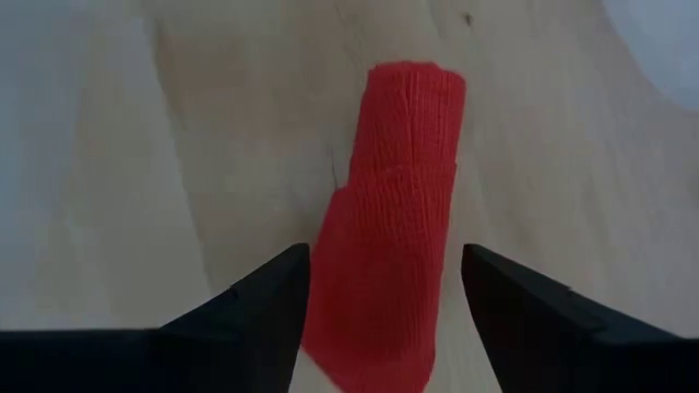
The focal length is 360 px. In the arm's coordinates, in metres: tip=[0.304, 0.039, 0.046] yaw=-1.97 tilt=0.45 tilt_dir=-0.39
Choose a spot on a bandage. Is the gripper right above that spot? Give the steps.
Bandage: pixel (394, 228)
Where the gripper would land: (385, 256)
Error right in the image ~ 0.003 m
Error up in the image ~ 0.009 m
Image right, in the arm's axes = (cos(yaw), sin(yaw)) = (cos(-1.97), sin(-1.97)) = (-0.389, -0.921)
Image up, in the arm's axes = (-sin(yaw), cos(yaw)) = (0.921, -0.389)
Move = error right * image right + error up * image up = 0.003 * (-0.389, -0.921) + 0.009 * (0.921, -0.389) = (0.007, -0.006) m
Target = tip + move = (0.304, 0.039) + (0.007, -0.006) = (0.311, 0.033) m
Distance to move = sqrt(0.007**2 + (-0.006)**2) = 0.009 m
Lined up (within 0.02 m)? 0.009 < 0.02, so yes
